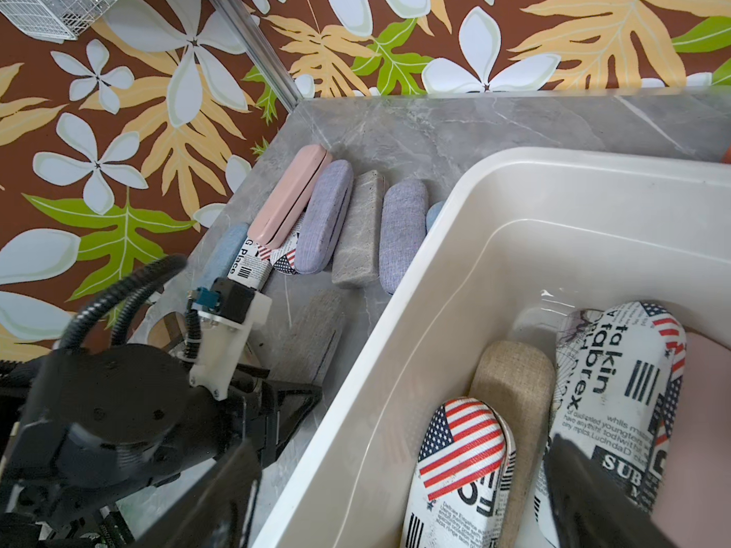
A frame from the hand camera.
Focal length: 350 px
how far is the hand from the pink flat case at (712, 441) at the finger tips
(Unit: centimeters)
24.6 centimeters.
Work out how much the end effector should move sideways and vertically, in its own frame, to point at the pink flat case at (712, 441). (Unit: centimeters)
Move 20.4 centimeters right and 10.3 centimeters down.
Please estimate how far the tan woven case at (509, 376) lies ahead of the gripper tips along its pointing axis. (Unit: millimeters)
Roughly 153 millimeters ahead of the tips.
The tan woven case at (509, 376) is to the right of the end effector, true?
yes
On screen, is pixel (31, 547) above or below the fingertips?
Pixel (31, 547) appears below the fingertips in the image.
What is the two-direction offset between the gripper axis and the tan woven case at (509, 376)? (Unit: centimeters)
It's 9.4 centimeters right and 11.1 centimeters down in the gripper's frame.
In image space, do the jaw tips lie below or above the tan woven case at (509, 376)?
In the camera image, the jaw tips are below the tan woven case at (509, 376).
